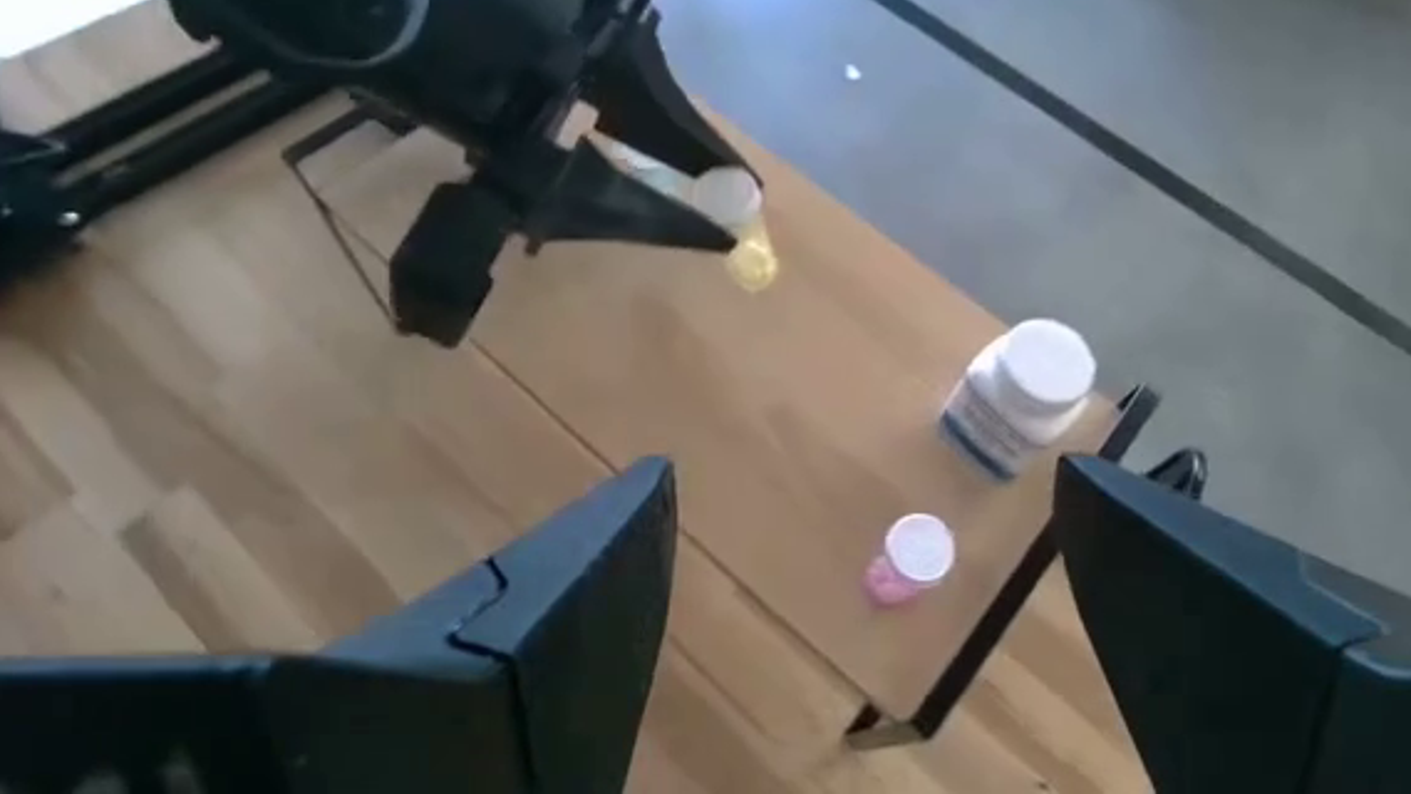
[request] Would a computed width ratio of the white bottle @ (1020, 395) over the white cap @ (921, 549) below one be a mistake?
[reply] yes
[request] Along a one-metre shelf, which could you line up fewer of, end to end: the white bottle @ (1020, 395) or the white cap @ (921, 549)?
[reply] the white bottle
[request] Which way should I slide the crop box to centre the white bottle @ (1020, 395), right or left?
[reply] right
